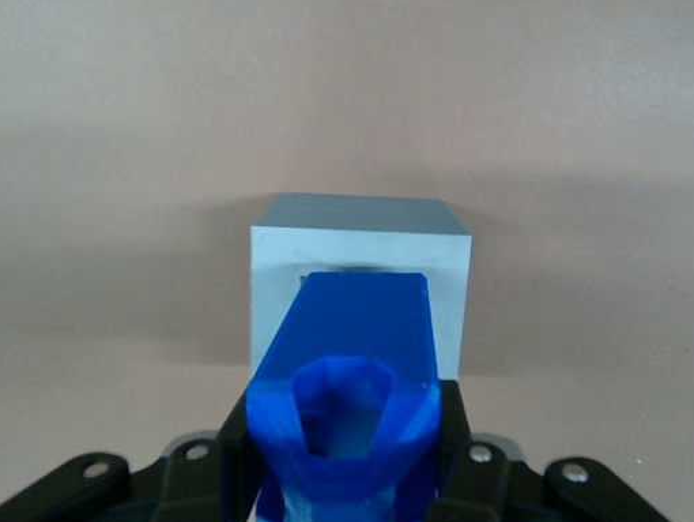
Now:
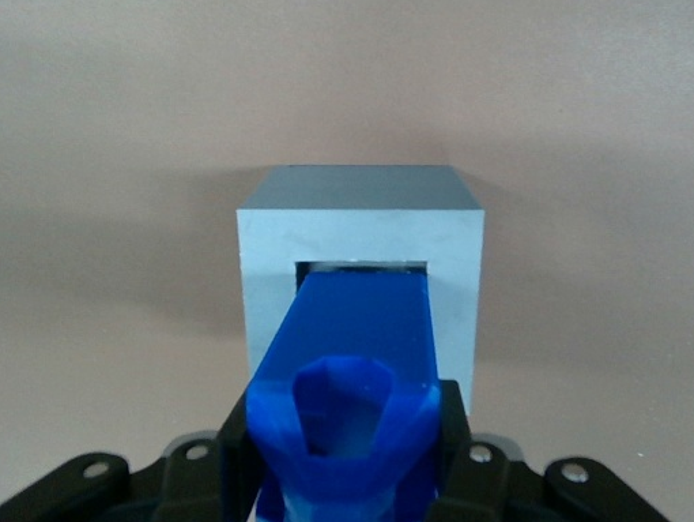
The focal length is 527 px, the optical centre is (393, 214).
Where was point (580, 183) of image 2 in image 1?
[550, 209]
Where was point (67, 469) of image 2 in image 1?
on the gripper
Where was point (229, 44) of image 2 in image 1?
[221, 114]
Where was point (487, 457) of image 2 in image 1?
on the gripper
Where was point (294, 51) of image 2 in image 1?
[280, 115]
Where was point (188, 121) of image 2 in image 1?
[188, 186]
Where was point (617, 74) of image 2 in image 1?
[571, 109]
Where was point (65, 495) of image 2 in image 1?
on the gripper
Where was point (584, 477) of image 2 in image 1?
on the gripper
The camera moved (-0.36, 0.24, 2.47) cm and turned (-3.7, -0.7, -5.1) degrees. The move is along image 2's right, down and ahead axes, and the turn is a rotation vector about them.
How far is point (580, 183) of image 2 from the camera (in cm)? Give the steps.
In image 1: (550, 209)
Lens distortion: small
With the camera's turn undone = (550, 209) rotated by (3.7, 0.7, 5.1) degrees = (559, 189)
Disparity in x = 559 - 580 = -21 px
Pixels from centre = 559 - 393 = 166 px
Depth = (focal length * move right - pixels from centre * move ahead) / disparity = (527 * (-0.36) - 166 * 2.47) / (-21) = (-189.72 - 410.02) / (-21) = -599.74 / (-21) = 28.6 cm
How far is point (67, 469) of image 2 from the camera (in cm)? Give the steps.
In image 1: it moves with the camera, so can't triangulate
Depth ~ 9.7 cm
